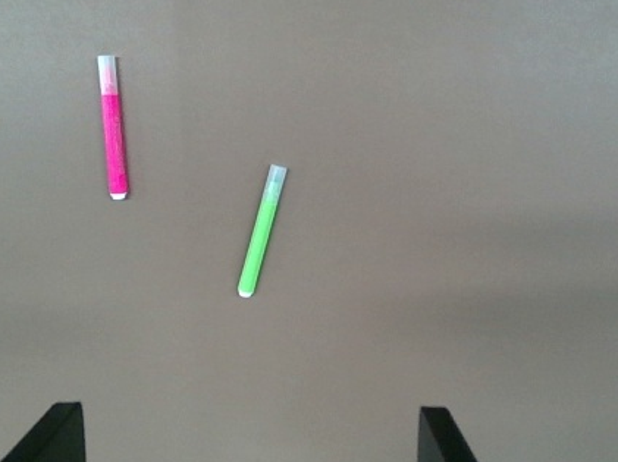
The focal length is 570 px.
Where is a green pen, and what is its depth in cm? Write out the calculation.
Location: (278, 173)
Edges: (243, 297), (279, 166)
Span in pixels = √((279 - 243)² + (297 - 166)²) = 136 px
Real span ≈ 13.4 cm
Depth = focal length · real span / span in pixels = 570 · 13.4 / 136 = 56.2 cm
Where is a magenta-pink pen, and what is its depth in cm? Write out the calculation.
Location: (118, 181)
Edges: (105, 55), (119, 198)
Span in pixels = √((119 - 105)² + (198 - 55)²) = 144 px
Real span ≈ 13.2 cm
Depth = focal length · real span / span in pixels = 570 · 13.2 / 144 = 52.2 cm
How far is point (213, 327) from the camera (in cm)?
57.2
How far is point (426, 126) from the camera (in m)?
0.53
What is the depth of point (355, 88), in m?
0.53
